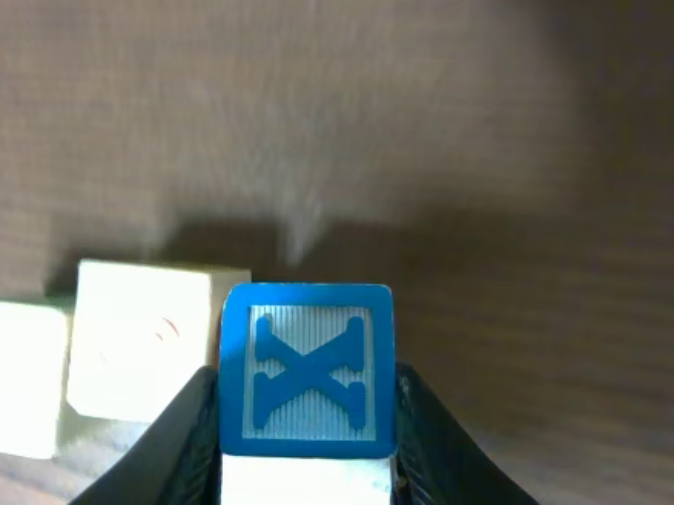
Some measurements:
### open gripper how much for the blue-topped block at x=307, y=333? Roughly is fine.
30 mm.

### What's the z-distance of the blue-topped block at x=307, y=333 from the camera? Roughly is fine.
87 mm.

